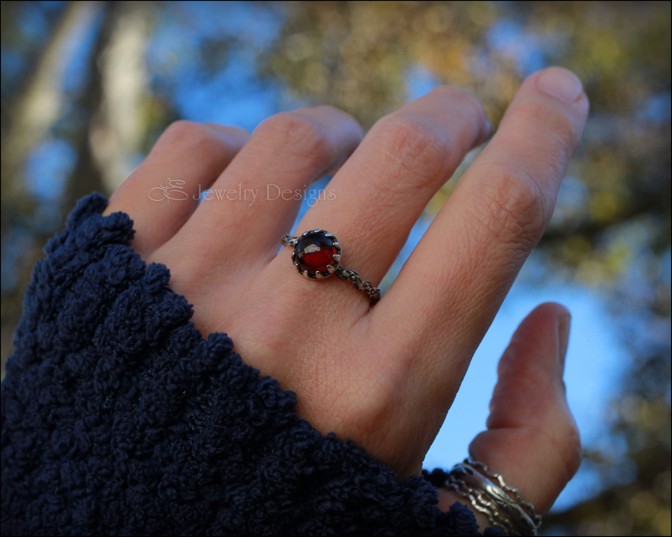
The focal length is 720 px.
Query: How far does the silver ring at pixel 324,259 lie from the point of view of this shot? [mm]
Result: 123
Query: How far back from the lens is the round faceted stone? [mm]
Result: 123
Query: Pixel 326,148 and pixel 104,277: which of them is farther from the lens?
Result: pixel 326,148
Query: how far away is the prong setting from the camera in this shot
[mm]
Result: 123
